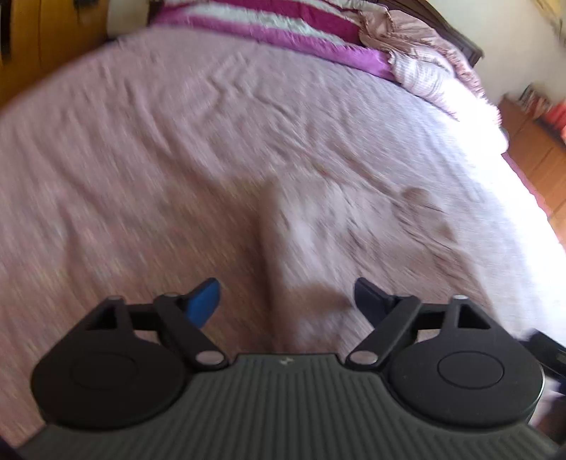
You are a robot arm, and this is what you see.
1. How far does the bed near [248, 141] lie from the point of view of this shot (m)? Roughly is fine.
0.34 meters, roughly.
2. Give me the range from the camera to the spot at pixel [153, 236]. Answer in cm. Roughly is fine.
About 20 centimeters from the camera.
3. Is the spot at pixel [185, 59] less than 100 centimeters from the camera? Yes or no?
Yes.
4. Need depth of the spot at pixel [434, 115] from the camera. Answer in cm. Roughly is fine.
86 centimeters, roughly.
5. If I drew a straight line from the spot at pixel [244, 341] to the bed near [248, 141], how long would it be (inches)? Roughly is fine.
The distance is about 10 inches.
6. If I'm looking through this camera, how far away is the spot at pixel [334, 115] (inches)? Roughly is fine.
Depth: 19 inches.
